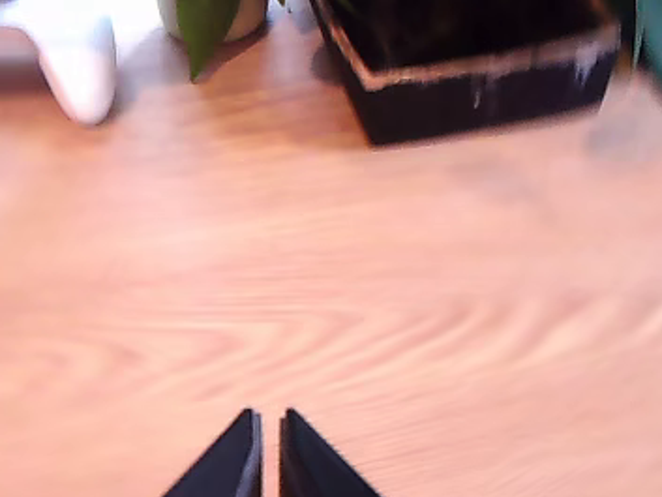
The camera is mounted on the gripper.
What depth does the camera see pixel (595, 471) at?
about 29.3 centimetres
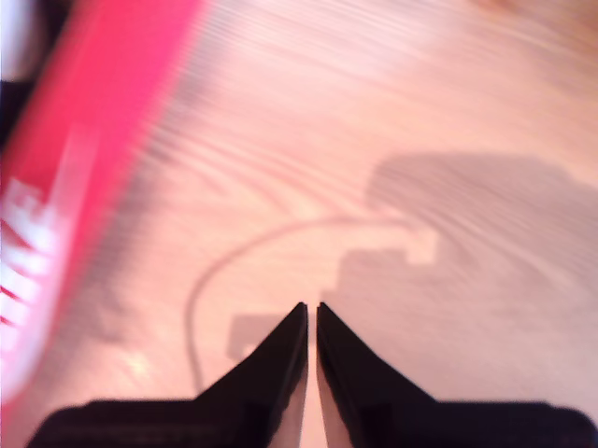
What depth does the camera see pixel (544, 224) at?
about 22.1 centimetres
